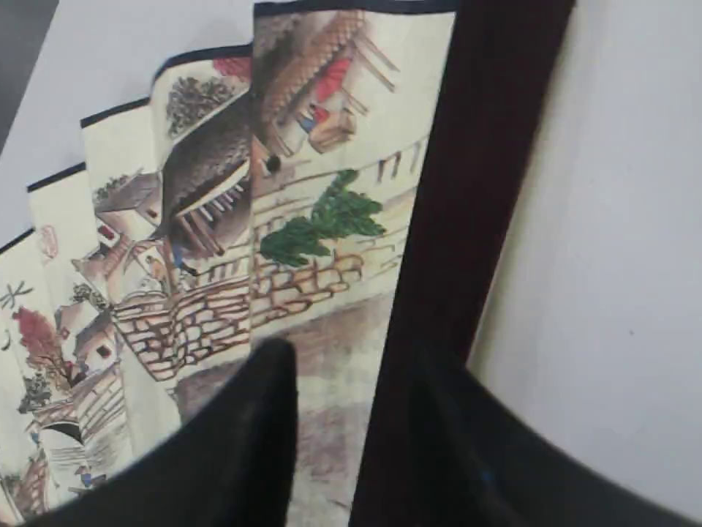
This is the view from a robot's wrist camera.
Estimate the camera's range to the surface at [35, 82]. Roughly is fine. Reply in plain English.
Answer:
Looking through the camera, the surface at [35, 82] is about 306 mm away.
Not the pixel distance, the real one: how far is the surface at [35, 82] from the folding fan at [313, 219]? Roughly is fine. Reply in plain English.
Answer:
Taking depth into account, the surface at [35, 82] and the folding fan at [313, 219] are 198 mm apart.
Which one is closer to the lens, the folding fan at [313, 219] or the small red seal at [48, 241], in this image? Reply in plain English.
Answer:
Between the folding fan at [313, 219] and the small red seal at [48, 241], the one closer to the camera is the folding fan.
Does the surface at [92, 334] or the surface at [660, 408] sit farther from the camera? Reply in plain English.
Answer:
Of the surface at [92, 334] and the surface at [660, 408], the more remote from the camera is the surface at [92, 334].
